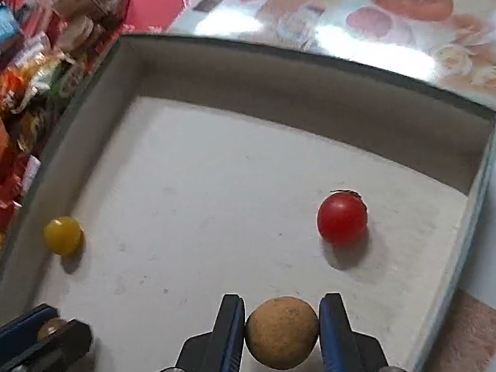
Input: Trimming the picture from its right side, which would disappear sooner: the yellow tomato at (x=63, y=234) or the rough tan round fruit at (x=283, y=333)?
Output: The rough tan round fruit
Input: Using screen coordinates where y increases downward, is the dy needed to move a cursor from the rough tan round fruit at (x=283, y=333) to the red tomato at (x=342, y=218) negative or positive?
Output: Negative
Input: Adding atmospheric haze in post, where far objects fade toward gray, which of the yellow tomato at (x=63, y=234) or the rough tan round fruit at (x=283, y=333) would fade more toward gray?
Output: The yellow tomato
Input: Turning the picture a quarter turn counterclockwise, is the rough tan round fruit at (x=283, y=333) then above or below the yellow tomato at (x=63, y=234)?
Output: Above
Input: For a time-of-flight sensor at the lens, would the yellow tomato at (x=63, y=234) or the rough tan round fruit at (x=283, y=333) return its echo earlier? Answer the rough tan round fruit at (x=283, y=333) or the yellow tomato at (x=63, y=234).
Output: The rough tan round fruit
